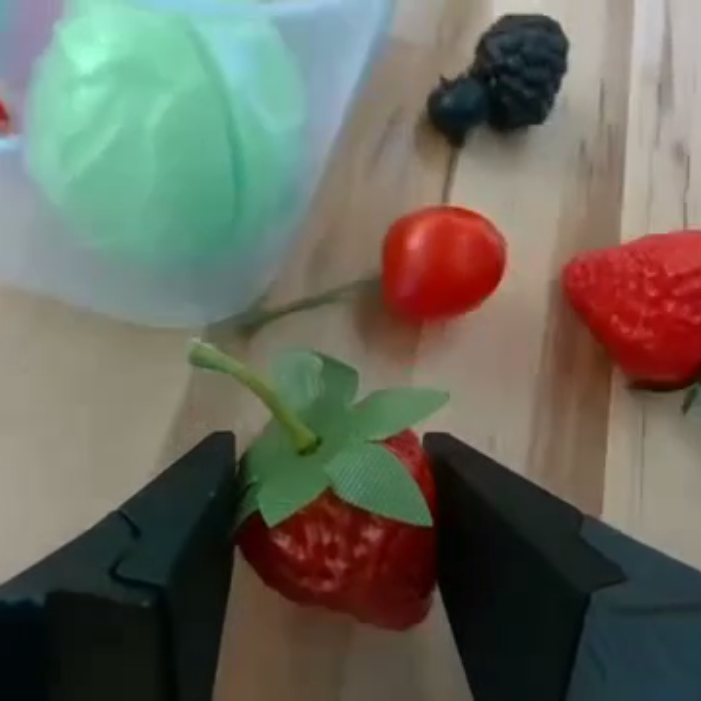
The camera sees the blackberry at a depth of 6 in.
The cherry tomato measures 1 in across.
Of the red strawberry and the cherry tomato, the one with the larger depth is the cherry tomato.
